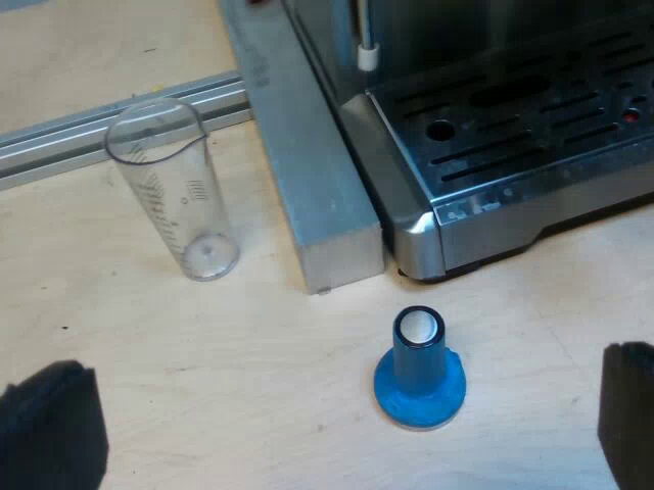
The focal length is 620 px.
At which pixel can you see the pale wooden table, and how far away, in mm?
(254, 357), 372 mm

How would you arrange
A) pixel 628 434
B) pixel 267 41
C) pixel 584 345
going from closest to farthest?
pixel 628 434
pixel 584 345
pixel 267 41

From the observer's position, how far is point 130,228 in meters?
0.449

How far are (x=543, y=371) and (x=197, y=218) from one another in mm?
216

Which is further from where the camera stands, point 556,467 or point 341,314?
point 341,314

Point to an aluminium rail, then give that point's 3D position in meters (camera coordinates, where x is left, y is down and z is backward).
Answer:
[61,139], at (0.208, -0.093, -0.476)

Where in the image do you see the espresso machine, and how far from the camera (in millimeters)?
(429, 218), 353 millimeters

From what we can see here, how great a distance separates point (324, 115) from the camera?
0.422 metres

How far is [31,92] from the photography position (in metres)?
0.562

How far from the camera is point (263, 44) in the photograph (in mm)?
479

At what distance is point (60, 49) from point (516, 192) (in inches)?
18.44

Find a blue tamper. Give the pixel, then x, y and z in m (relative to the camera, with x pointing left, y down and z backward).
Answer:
(419,373), at (-0.042, 0.056, -0.307)

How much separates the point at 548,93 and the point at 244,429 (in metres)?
0.282

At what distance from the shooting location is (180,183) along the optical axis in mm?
337

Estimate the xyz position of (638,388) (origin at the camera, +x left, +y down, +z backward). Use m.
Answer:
(-0.052, 0.022, -0.106)

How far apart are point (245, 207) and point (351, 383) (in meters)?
0.161

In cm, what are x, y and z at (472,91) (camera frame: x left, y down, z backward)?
(-9.1, -11.2, -41.3)

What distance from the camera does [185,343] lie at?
38.4cm

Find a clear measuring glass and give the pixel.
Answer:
(175, 193)

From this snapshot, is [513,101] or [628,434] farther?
[513,101]

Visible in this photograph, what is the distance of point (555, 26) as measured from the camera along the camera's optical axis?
43.4 centimetres

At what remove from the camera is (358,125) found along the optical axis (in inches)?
16.20

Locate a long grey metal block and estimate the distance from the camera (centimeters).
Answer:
(306, 173), 39.1 centimeters
